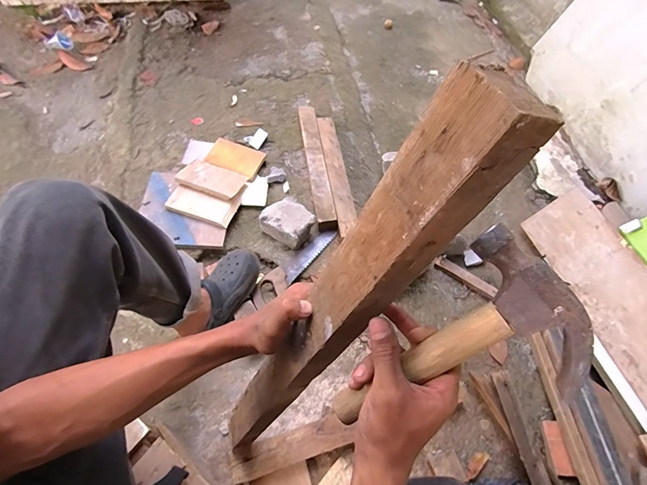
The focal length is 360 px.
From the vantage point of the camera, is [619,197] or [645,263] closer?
[645,263]

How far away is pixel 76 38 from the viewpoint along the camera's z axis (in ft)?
5.043

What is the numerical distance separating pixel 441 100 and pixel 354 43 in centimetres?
162.0

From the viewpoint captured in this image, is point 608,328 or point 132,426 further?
point 608,328

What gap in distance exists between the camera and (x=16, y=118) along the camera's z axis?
124.8 centimetres

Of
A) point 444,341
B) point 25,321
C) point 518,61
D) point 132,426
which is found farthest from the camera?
point 518,61

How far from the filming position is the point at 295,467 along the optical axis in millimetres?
730

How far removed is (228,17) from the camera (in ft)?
5.692

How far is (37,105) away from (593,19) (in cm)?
196.3

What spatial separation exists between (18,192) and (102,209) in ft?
0.269

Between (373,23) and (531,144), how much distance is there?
71.46 inches

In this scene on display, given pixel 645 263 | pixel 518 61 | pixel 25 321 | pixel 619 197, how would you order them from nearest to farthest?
pixel 25 321
pixel 645 263
pixel 619 197
pixel 518 61

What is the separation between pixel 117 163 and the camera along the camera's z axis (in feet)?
3.805

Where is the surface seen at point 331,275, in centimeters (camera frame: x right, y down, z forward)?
(0.7, 3.0, 33.4)

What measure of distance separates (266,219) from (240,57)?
90.4cm

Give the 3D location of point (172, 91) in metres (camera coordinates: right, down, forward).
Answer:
(-0.574, -0.573, 1.381)

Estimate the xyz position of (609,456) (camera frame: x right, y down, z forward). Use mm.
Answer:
(543, 405, 689)

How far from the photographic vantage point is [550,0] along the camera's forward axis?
1.518 m

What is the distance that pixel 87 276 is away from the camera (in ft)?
1.391

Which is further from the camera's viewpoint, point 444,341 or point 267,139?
point 267,139

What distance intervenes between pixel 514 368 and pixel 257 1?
1.933 m

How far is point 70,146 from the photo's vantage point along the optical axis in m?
1.198

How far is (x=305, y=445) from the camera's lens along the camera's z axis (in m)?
0.713
